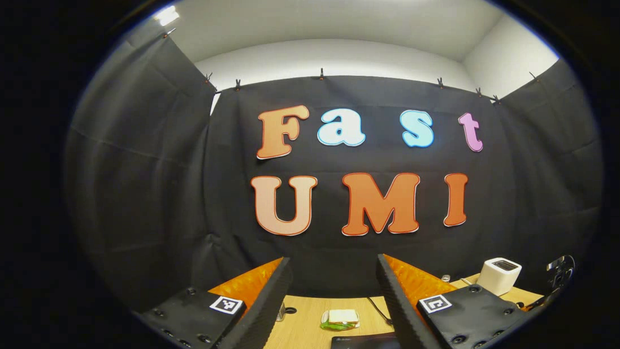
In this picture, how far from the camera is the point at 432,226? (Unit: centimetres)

62.9 cm

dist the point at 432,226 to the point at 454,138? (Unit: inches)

20.5 in

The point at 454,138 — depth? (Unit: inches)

27.0 in

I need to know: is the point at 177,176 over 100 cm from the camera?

No

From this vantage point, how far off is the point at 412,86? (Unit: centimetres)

80.9 cm

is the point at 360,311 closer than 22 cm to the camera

No

